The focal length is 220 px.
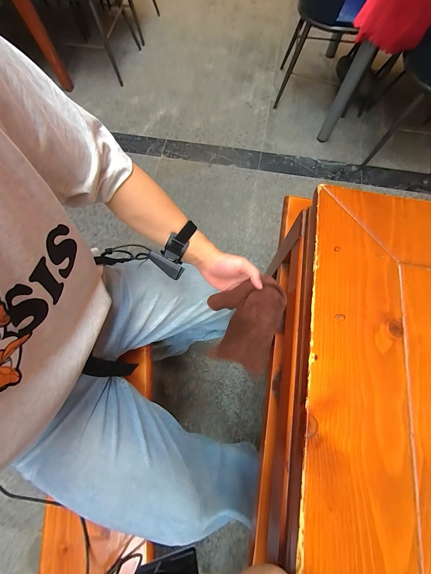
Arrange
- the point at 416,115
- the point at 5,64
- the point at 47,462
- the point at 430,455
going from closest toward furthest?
the point at 5,64, the point at 430,455, the point at 47,462, the point at 416,115

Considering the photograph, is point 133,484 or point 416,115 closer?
point 133,484

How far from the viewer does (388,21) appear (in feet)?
3.001

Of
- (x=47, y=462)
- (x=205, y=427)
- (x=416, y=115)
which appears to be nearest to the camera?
(x=47, y=462)

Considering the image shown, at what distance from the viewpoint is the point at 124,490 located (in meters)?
0.389

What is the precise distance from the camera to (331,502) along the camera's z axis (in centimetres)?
23.3

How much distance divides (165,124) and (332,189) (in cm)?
146.7

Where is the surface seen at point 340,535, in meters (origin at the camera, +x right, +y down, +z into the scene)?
(0.125, 0.250, 0.225)

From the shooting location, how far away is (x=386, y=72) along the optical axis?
4.198 feet

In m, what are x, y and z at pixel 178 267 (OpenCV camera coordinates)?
(-0.069, -0.037, 0.420)

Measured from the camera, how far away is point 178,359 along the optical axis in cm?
100.2

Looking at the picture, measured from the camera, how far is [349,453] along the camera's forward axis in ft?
0.805

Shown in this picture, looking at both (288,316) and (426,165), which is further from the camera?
(426,165)

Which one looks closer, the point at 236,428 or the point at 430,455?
the point at 430,455

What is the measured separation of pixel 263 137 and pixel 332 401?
61.14 inches

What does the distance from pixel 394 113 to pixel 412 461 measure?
69.65 inches

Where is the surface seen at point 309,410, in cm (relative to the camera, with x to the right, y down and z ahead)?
(10.9, 14.3, 25.9)

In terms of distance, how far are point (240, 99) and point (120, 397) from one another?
1.801 metres

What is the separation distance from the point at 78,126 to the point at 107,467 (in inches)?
20.68

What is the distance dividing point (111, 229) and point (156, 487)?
3.830 feet

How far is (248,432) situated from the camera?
91.6 centimetres

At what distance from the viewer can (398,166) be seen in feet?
4.247

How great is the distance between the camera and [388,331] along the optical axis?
0.290 metres
